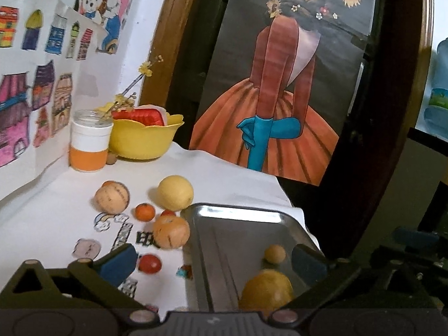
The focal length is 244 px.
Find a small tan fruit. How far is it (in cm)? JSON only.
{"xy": [274, 253], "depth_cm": 31.6}
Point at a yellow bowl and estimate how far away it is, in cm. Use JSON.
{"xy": [146, 138], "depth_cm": 47.7}
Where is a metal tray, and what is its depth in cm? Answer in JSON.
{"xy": [238, 231], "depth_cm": 37.7}
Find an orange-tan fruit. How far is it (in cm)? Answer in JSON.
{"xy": [171, 231], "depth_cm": 28.2}
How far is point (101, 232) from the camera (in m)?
0.289
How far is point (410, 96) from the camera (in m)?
0.633
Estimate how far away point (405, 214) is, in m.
0.631
